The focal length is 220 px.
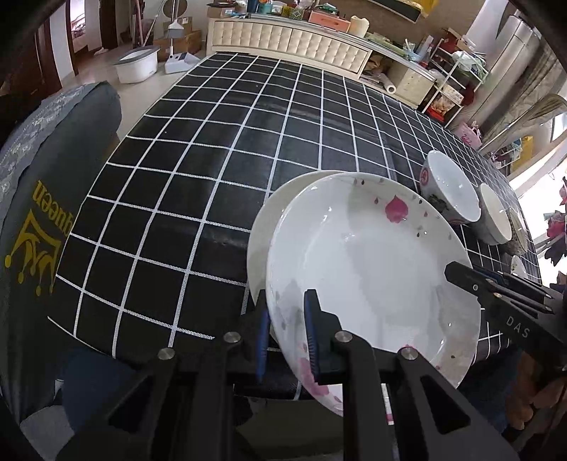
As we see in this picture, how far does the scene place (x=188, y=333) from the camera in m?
0.136

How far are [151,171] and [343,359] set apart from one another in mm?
226

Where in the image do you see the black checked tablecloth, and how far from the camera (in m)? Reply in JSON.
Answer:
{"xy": [212, 142], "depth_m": 0.215}

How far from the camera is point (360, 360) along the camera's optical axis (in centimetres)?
6.3

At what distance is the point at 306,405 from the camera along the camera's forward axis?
131 millimetres

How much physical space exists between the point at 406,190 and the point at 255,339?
17.0cm

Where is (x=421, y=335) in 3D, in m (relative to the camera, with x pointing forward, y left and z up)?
(0.142, -0.112, -0.081)

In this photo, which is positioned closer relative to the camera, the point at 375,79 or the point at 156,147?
the point at 156,147

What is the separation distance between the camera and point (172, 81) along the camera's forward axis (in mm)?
917

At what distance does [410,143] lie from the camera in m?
0.318

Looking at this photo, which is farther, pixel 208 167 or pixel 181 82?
pixel 181 82

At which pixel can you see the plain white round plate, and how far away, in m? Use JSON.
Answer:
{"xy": [264, 227], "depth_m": 0.144}

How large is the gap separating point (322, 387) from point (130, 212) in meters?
0.202

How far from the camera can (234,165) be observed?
20.7 centimetres

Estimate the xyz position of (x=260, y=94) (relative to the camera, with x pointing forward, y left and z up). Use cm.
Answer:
(27.6, 3.8, 21.6)

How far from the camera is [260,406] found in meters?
0.125

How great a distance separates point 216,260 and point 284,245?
0.070m

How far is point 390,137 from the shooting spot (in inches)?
11.94

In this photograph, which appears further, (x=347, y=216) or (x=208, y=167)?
(x=208, y=167)
